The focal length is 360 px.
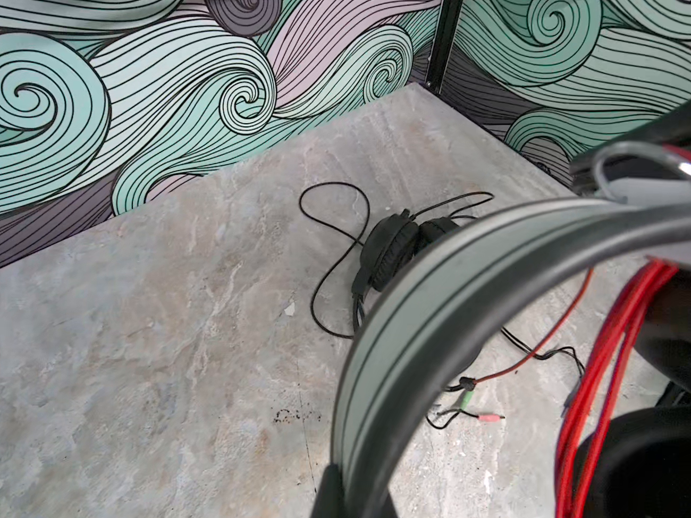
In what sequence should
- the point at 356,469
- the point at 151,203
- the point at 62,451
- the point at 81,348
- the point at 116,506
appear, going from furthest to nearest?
the point at 151,203
the point at 81,348
the point at 62,451
the point at 116,506
the point at 356,469

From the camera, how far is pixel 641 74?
59.3 centimetres

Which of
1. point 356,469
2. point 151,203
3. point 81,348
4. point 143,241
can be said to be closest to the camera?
point 356,469

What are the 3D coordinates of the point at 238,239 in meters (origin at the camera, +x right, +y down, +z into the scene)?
(-0.174, -0.028, 0.584)

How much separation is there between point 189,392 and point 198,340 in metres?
0.067

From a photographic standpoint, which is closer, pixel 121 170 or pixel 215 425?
pixel 215 425

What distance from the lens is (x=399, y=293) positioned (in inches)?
3.41

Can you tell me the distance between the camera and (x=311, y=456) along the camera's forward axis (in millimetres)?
407

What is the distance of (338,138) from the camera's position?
29.08 inches

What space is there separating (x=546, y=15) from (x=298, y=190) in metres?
0.540

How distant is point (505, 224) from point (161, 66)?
60.8 centimetres

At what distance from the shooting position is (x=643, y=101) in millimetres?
605

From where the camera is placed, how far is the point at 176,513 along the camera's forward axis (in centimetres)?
37.1

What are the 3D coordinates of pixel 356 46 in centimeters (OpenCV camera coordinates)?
(2.3, -39.3, 73.2)

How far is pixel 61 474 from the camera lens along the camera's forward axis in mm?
387

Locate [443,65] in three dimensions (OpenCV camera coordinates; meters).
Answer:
(0.235, -0.432, 0.878)

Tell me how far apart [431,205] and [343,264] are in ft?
0.658

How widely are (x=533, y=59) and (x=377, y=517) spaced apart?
2.777ft

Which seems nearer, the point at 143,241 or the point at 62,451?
the point at 62,451

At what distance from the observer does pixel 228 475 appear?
39.3cm

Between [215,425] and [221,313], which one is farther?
[221,313]

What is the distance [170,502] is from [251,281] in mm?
273

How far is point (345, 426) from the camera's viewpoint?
0.266 feet
